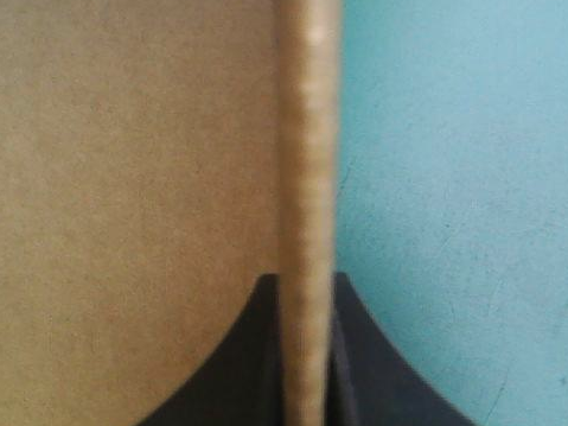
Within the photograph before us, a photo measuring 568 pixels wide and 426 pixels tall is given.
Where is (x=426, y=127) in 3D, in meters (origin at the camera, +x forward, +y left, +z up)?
(0.427, -0.105, 0.063)

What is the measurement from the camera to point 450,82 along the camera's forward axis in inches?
16.98

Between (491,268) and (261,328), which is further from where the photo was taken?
(491,268)

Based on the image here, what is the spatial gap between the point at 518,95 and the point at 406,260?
0.15 meters

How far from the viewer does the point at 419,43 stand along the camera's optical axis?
44.3cm

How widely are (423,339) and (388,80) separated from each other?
191 mm

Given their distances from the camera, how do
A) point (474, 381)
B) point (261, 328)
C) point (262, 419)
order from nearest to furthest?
point (262, 419), point (261, 328), point (474, 381)

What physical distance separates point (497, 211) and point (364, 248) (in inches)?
3.73

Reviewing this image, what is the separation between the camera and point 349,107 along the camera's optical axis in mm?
442

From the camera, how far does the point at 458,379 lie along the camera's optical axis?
1.269ft

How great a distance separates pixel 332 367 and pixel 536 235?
34.7 cm

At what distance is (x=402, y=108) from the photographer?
0.43 metres

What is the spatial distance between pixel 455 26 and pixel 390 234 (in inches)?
6.69

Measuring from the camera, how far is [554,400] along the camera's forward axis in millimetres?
373

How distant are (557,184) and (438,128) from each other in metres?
0.09

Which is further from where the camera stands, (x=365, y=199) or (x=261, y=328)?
(x=365, y=199)

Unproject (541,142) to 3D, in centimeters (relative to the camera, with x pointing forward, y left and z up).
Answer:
(40.8, -18.1, 4.9)

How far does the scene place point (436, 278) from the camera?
0.40 m

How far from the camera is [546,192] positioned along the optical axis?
15.76 inches

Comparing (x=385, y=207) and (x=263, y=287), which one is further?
(x=385, y=207)

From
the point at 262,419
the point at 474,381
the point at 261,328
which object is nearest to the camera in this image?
the point at 262,419

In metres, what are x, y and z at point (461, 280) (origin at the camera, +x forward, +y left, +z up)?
(0.399, -0.120, -0.045)

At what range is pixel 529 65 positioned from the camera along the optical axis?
42.2 cm
